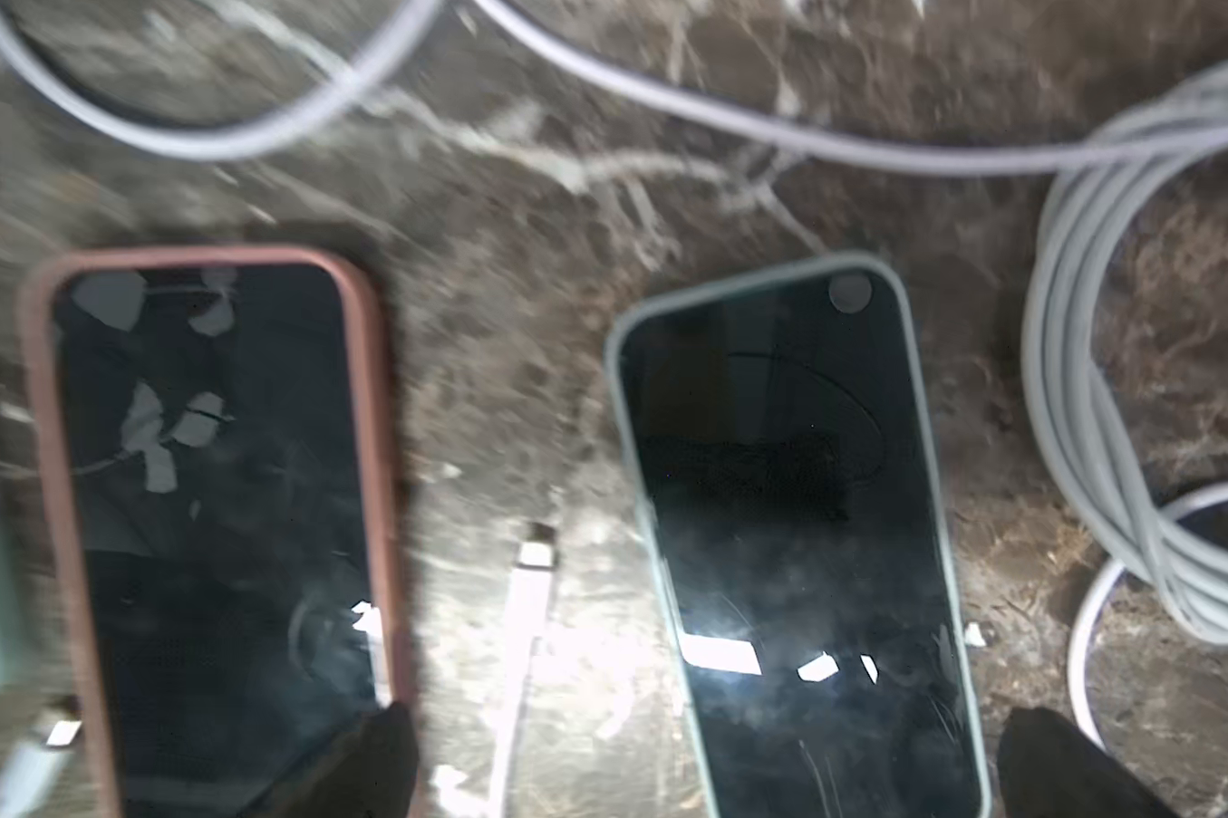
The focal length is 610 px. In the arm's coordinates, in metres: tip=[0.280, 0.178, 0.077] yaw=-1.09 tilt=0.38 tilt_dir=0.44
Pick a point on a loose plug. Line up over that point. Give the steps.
Loose plug: at (531, 571)
Going straight down, the gripper lands at: (698, 582)
Error right in the image ≈ -0.043 m
Error up in the image ≈ 0.000 m
Image right, in the arm's axes = (cos(yaw), sin(yaw)) = (cos(-1.09), sin(-1.09)) = (0.462, -0.887)
Image up, in the arm's axes = (-sin(yaw), cos(yaw)) = (0.887, 0.462)
Move = error right × image right + error up × image up = -0.043 × (0.462, -0.887) + 0.000 × (0.887, 0.462) = (-0.020, 0.038) m
New position = tip + move = (0.280, 0.178) + (-0.020, 0.038) = (0.260, 0.216) m
Length of the move = √((-0.020)² + 0.038²) = 0.043 m
Already lined up (within 0.02 m)? 0.043 ≥ 0.02, so no
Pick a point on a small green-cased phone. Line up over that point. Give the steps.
Small green-cased phone: at (797, 559)
Going straight down, the gripper lands at: (698, 582)
Error right in the image ≈ 0.024 m
Error up in the image ≈ 0.005 m
Image right, in the arm's axes = (cos(yaw), sin(yaw)) = (cos(-1.09), sin(-1.09)) = (0.462, -0.887)
Image up, in the arm's axes = (-sin(yaw), cos(yaw)) = (0.887, 0.462)
Move = error right × image right + error up × image up = 0.024 × (0.462, -0.887) + 0.005 × (0.887, 0.462) = (0.016, -0.019) m
New position = tip + move = (0.280, 0.178) + (0.016, -0.019) = (0.296, 0.159) m
Length of the move = √(0.016² + (-0.019)²) = 0.025 m
Already lined up (within 0.02 m)? 0.025 ≥ 0.02, so no
